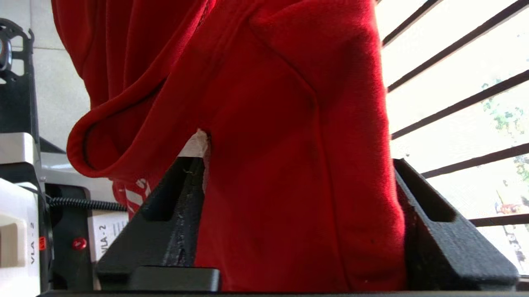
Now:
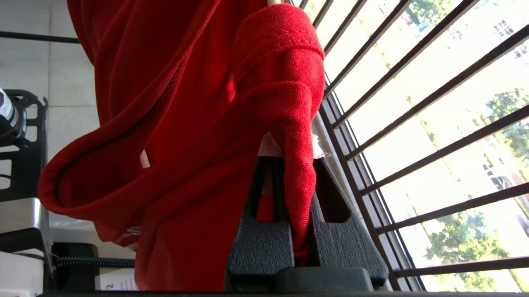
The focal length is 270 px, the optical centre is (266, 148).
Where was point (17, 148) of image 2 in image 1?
[4, 81]
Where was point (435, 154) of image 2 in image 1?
[426, 120]
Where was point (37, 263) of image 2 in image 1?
[32, 197]
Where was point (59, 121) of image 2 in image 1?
[44, 64]
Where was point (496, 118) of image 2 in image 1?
[490, 86]
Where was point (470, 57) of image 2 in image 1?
[475, 23]
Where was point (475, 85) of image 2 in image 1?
[474, 52]
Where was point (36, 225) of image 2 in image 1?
[28, 160]
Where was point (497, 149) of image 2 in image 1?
[486, 117]
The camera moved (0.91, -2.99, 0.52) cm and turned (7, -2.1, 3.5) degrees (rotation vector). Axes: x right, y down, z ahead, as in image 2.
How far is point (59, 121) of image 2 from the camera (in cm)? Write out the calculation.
In image 1: (44, 64)
Lens distortion: small
Corrected for the turn = (44, 64) rotated by (-7, 2.1, -3.5) degrees = (62, 113)
Parallax in y = 113 − 121 = -8 px, too small to triangulate
Depth ≈ 100.1 cm
